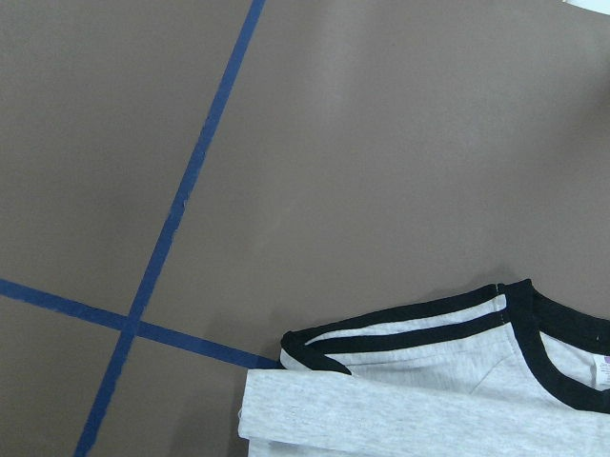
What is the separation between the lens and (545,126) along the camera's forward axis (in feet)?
1.263

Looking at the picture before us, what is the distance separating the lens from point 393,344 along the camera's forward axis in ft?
1.040

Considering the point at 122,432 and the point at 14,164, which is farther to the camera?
the point at 14,164

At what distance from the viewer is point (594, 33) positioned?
16.50 inches

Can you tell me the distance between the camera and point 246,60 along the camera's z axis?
14.00 inches

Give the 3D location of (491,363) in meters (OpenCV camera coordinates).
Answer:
(0.137, 0.098, 0.327)

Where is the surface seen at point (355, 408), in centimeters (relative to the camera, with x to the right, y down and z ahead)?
(3.2, 11.2, 27.9)

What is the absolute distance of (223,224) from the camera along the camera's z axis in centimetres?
32.2

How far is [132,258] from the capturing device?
1.007 ft

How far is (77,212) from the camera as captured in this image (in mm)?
309

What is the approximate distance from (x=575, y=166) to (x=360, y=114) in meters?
0.191

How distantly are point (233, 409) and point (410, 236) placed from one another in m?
0.178

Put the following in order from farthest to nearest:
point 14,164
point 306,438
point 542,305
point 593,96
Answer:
point 593,96
point 542,305
point 14,164
point 306,438

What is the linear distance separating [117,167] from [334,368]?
210 mm

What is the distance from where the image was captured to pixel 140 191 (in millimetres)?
319

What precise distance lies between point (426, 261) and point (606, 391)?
16.6 cm

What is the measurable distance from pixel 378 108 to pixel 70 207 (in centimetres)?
24.6

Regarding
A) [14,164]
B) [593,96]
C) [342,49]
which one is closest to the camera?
[14,164]

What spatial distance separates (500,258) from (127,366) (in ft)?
0.934

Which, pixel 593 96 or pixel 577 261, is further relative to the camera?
pixel 593 96

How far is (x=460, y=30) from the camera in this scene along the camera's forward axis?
395mm

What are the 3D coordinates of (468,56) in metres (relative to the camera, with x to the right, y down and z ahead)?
(0.143, -0.154, 0.390)

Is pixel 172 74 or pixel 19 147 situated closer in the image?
pixel 19 147
